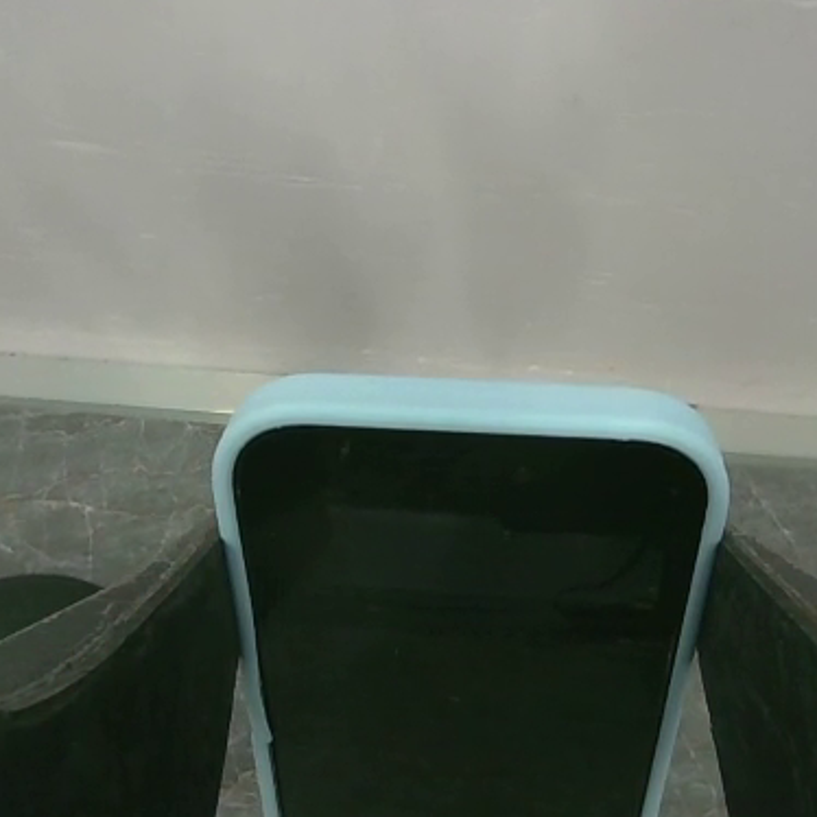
From the camera, how far is the light blue case located at column 472, row 405 in centimetres?
12.2 cm
